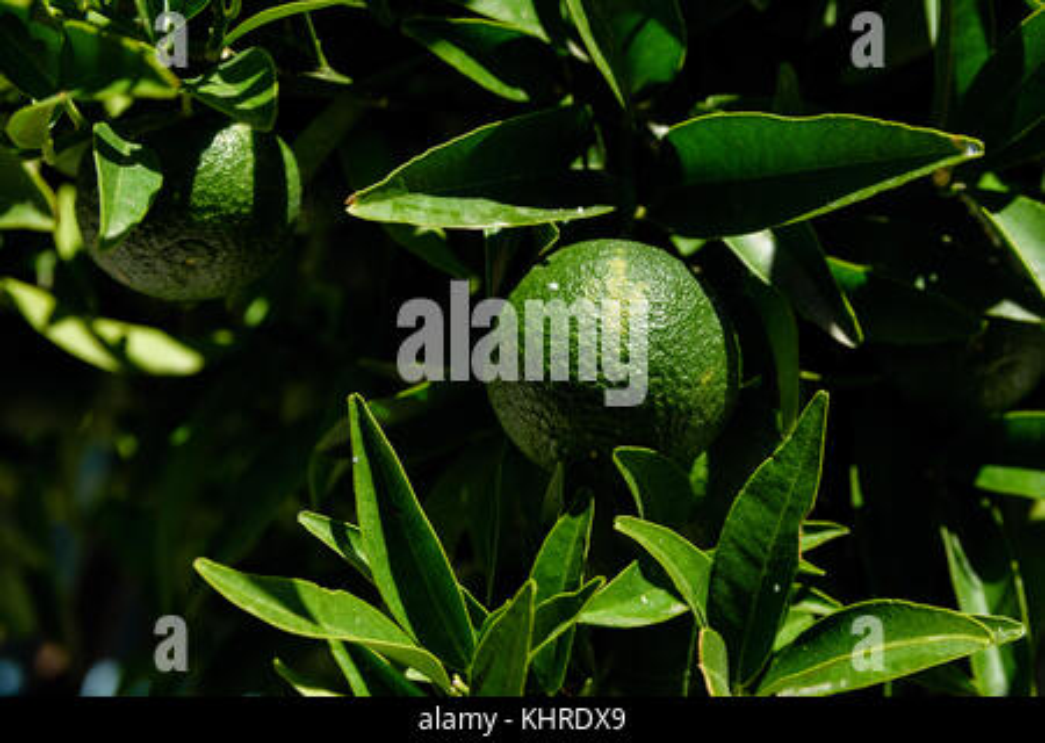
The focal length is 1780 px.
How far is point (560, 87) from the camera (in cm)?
46.9
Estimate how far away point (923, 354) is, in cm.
47.6
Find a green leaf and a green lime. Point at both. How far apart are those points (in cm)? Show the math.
Green leaf: pixel (788, 168), depth: about 41.4 cm
Green lime: pixel (653, 370), depth: about 41.3 cm
Difference in the image plane: about 5.7 cm
Depth difference = 41.4 - 41.3 = 0.1 cm
Total distance = sqrt(difference in the image plane^2 + depth difference^2) = sqrt(5.7^2 + 0.1^2) = 5.7 cm
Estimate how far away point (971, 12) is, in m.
0.441
